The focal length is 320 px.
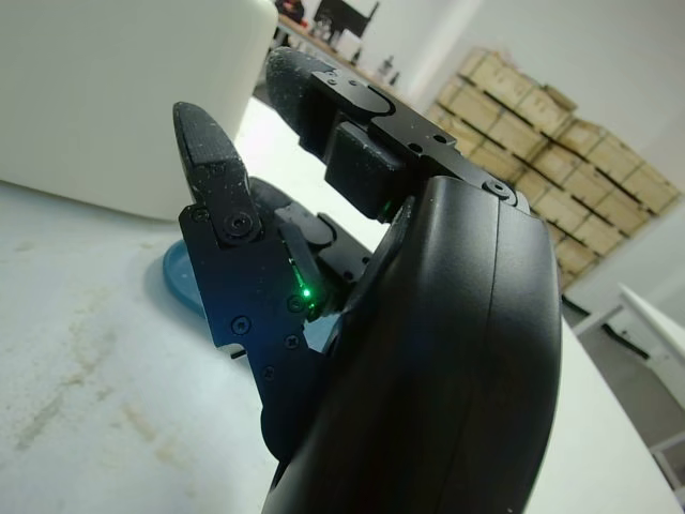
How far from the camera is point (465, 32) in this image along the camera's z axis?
3.020 metres

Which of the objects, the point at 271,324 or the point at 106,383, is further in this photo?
the point at 106,383

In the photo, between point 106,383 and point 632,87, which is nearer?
point 106,383

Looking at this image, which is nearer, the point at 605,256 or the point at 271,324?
the point at 271,324

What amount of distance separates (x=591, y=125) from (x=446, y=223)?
12.491ft

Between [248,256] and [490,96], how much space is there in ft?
11.874

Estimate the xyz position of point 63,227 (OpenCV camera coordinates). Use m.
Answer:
(-0.167, -0.015, 0.200)

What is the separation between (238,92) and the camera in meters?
0.196

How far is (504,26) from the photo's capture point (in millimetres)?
2902

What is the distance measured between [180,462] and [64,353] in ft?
0.246

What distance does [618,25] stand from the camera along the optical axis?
2.643m

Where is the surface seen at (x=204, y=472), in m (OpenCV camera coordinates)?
(-0.058, 0.102, 0.147)

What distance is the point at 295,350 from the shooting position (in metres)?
0.073

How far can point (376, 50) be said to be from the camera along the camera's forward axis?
332.2 cm

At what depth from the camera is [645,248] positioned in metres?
3.043

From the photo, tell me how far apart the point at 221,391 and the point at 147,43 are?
189 millimetres

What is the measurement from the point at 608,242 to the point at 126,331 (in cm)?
408.7

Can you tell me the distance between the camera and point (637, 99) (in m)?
2.810

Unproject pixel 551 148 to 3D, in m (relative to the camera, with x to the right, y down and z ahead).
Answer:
(2.184, -1.019, 3.159)

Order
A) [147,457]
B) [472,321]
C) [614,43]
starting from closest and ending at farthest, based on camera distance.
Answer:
[472,321] → [147,457] → [614,43]

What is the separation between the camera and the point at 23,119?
173 millimetres

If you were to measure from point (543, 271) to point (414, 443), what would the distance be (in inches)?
1.64

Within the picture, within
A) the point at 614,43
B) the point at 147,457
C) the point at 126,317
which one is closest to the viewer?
the point at 147,457
